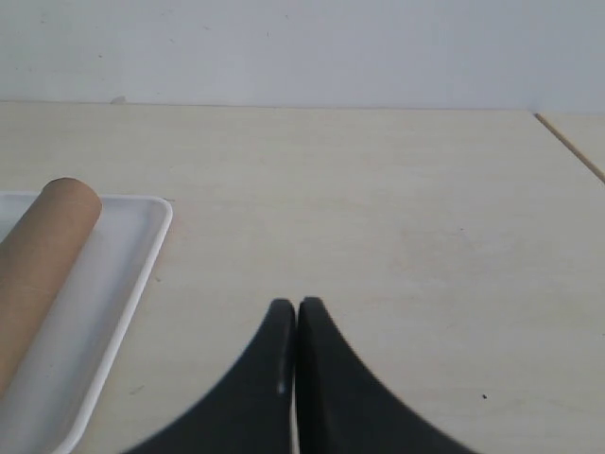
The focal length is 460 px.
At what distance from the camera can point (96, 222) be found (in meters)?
0.409

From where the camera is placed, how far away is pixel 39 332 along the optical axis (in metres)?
0.328

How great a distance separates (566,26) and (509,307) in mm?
418

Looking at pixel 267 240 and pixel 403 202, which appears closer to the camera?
pixel 267 240

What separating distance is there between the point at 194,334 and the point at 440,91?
0.481 meters

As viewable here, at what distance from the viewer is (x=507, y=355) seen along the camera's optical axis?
0.320 m

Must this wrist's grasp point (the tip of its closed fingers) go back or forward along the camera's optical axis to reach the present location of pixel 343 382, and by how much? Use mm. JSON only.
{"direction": "back", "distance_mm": 42}

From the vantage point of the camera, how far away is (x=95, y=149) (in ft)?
1.793

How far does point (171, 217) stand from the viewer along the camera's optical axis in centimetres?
43.3

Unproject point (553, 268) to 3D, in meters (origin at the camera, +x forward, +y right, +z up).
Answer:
(0.394, 0.211, -0.051)

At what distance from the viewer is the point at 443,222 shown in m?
0.442

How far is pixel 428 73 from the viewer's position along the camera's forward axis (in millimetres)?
627

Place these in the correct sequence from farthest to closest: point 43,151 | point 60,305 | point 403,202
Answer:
1. point 43,151
2. point 403,202
3. point 60,305

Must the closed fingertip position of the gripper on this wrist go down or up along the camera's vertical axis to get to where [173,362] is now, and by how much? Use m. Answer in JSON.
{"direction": "down", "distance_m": 0.071}

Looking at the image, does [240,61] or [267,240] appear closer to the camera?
[267,240]

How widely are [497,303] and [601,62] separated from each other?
1.445 feet

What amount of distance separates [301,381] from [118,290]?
300 mm

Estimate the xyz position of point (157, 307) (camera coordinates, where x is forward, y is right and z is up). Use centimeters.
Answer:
(34.8, -10.7, -7.5)

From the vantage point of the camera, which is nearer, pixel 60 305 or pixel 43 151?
pixel 60 305

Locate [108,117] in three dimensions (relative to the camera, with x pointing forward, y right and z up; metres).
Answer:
(0.620, -0.255, 0.119)

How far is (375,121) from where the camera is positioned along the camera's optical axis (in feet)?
2.058

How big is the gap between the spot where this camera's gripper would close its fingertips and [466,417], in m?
0.213

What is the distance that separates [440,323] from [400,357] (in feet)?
0.149

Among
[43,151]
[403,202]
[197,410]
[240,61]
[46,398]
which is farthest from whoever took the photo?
[240,61]

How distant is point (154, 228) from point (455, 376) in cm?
27.6

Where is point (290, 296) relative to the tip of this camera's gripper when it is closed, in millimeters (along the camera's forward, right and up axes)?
(241, -8, -37)

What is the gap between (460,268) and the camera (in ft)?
1.281
